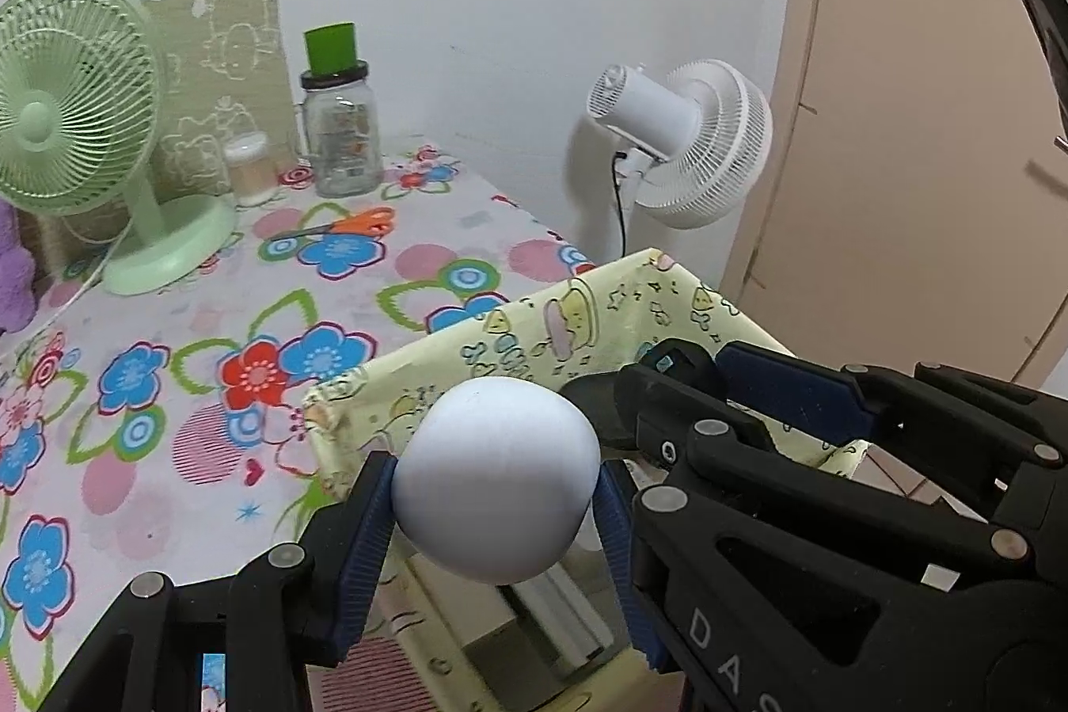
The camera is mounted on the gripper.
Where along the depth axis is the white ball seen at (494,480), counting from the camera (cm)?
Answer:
Around 10.6 cm.
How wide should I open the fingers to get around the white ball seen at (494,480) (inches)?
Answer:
Around 1.8 in.
